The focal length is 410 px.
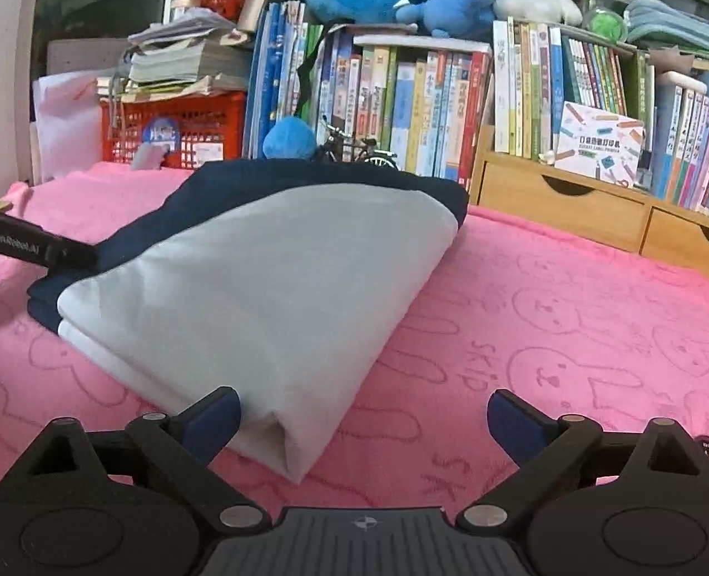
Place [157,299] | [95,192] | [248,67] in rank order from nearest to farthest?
[157,299] → [95,192] → [248,67]

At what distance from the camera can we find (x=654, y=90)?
16.83 inches

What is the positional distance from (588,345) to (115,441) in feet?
0.951

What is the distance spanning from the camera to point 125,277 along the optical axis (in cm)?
22.1

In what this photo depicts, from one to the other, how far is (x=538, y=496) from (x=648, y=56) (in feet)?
2.069

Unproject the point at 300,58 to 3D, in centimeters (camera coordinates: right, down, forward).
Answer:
(-8.3, -34.2, 55.5)

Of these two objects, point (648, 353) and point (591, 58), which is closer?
point (648, 353)

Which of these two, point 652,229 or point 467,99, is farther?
point 467,99

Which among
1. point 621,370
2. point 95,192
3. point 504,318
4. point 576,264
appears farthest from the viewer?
point 95,192

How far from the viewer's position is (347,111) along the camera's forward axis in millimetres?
586

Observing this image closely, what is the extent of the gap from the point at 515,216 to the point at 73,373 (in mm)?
507

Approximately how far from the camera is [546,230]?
19.15 inches

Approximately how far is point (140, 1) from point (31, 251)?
0.837m

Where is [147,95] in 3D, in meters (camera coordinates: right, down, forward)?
(-0.327, -0.304, 0.552)

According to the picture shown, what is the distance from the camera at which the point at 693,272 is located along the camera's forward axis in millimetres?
417

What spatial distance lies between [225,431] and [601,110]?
54.7 cm

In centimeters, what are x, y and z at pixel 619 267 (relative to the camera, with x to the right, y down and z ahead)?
(31.2, -2.6, 42.4)

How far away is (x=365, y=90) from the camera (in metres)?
0.569

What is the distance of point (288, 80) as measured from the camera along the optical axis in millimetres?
567

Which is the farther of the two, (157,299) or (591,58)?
(591,58)

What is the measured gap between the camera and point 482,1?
1.494 ft

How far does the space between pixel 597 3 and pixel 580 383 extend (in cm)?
62.2

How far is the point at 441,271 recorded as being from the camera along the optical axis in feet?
1.169
